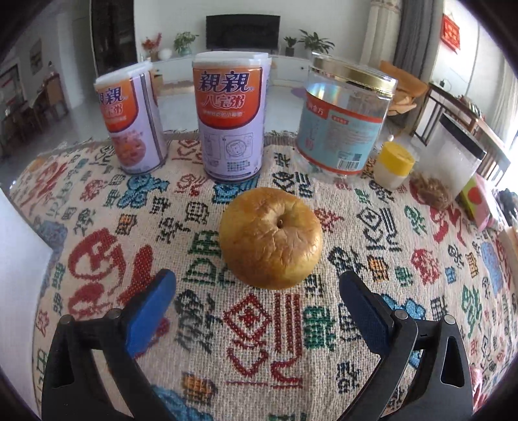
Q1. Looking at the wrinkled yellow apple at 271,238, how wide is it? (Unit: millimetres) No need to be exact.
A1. 60 mm

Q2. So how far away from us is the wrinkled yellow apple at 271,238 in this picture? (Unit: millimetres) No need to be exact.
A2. 100 mm

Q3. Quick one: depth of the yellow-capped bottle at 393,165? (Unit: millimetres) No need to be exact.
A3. 182 mm

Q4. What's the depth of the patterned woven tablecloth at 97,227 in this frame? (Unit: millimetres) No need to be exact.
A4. 148 mm

